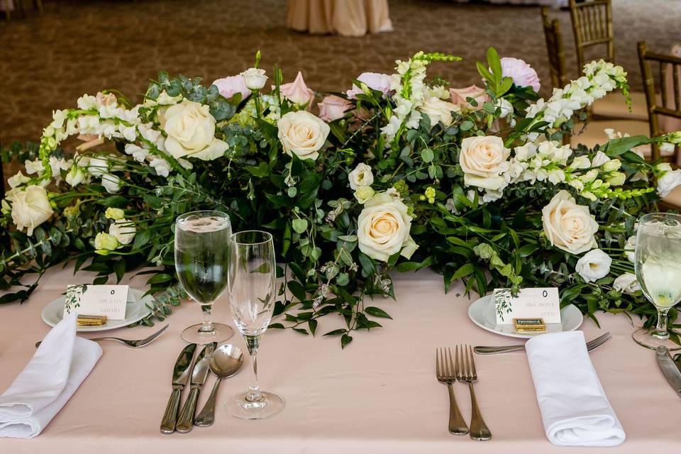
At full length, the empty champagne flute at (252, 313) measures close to 0.2 meters.
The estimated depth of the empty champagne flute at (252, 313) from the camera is 1.4 meters.
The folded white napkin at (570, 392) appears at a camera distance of 1.4 meters.
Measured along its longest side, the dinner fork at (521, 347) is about 0.2 meters.
